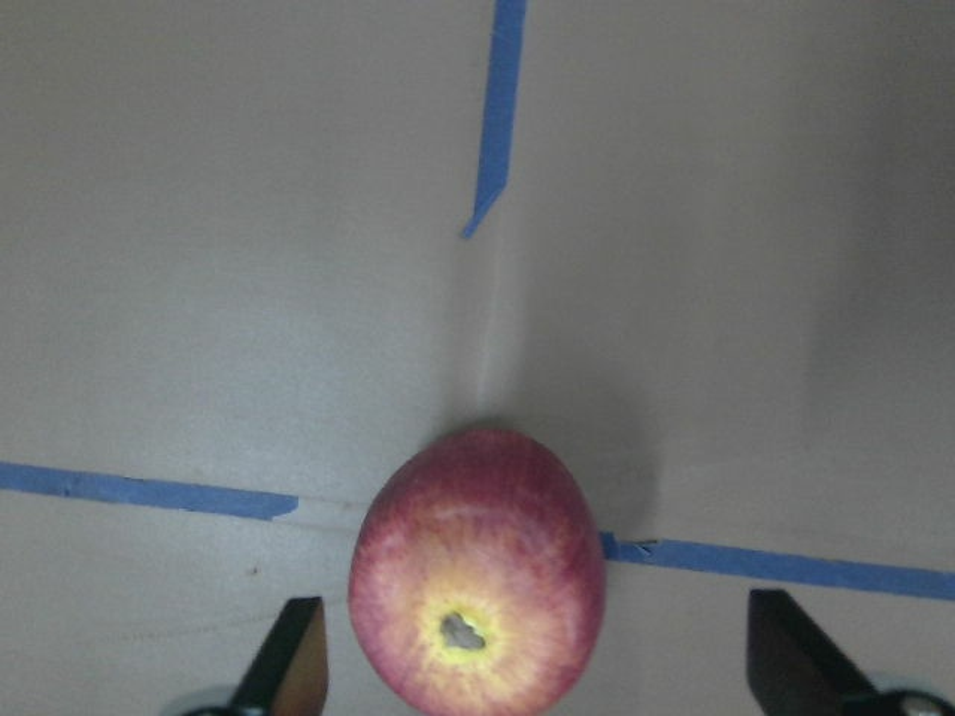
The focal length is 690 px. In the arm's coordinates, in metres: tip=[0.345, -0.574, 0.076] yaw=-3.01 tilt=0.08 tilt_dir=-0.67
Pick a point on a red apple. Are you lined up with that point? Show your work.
Red apple: pixel (479, 585)
Going straight down, the gripper lands at: (530, 581)
Gap right in the picture ≈ -0.013 m
Gap up in the picture ≈ 0.000 m
Picture right, in the arm's axes = (cos(yaw), sin(yaw)) = (cos(-3.01), sin(-3.01)) = (-0.991, -0.131)
Picture up, in the arm's axes = (-sin(yaw), cos(yaw)) = (0.131, -0.991)
Move = gap right × picture right + gap up × picture up = -0.013 × (-0.991, -0.131) + 0.000 × (0.131, -0.991) = (0.013, 0.002) m
Goal = tip + move = (0.345, -0.574) + (0.013, 0.002) = (0.358, -0.572) m
Length of the move = √(0.013² + 0.002²) = 0.013 m
Lined up (within 0.02 m)? 0.013 < 0.02, so yes
